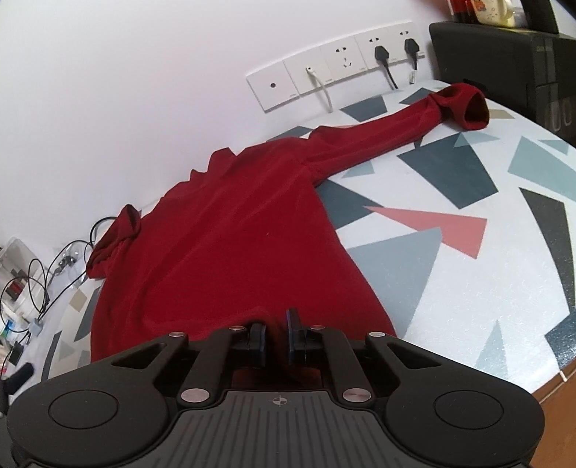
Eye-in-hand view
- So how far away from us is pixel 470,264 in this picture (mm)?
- 202 mm
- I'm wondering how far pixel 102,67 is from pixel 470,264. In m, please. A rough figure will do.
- 0.74 m
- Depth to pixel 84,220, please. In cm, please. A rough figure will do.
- 65 cm
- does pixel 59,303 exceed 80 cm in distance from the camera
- no
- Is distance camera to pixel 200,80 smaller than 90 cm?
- yes
